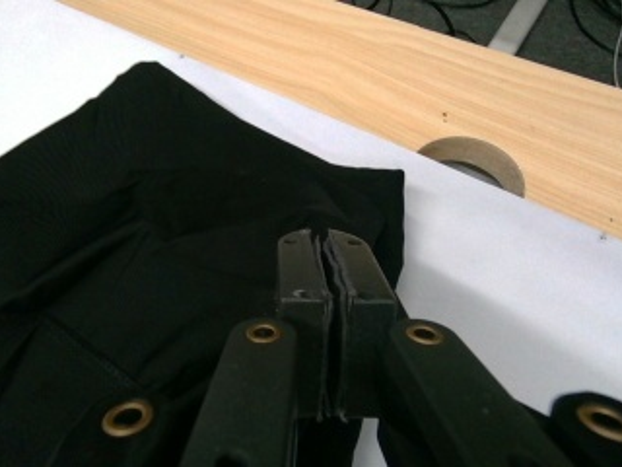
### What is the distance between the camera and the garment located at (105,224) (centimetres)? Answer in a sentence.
Along the camera's viewing axis, the garment located at (105,224) is 16.2cm out.

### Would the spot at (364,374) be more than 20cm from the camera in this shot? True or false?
false

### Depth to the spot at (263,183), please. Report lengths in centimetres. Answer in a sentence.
Looking through the camera, the spot at (263,183) is about 16.7cm away.

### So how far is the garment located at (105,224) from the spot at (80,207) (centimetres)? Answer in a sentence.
The garment located at (105,224) and the spot at (80,207) sit about 1.5cm from each other.

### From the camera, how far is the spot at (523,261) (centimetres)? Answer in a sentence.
In camera coordinates, the spot at (523,261) has a depth of 15.2cm.

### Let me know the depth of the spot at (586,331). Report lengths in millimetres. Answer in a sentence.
The z-distance from the camera to the spot at (586,331) is 140mm.

